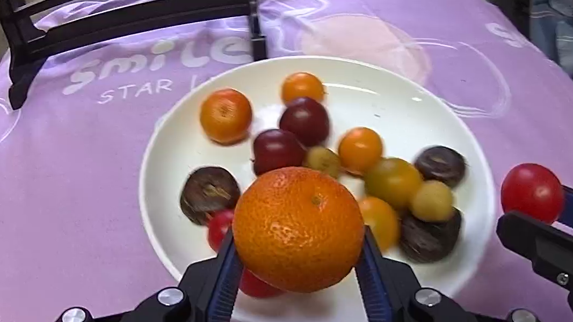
Of the two ends of the x-interval covering the red cherry tomato at (531, 189) and the orange at (298, 227), which, left or right, is set by the red cherry tomato at (531, 189)? -> right
In standard pixel coordinates, does the orange at (298, 227) have a smaller x-coordinate than the red cherry tomato at (531, 189)? -> yes
If air were blown at the white plate at (411, 121) from the photo's middle outward, which way would the white plate at (411, 121) be pushed, right or left? -> right
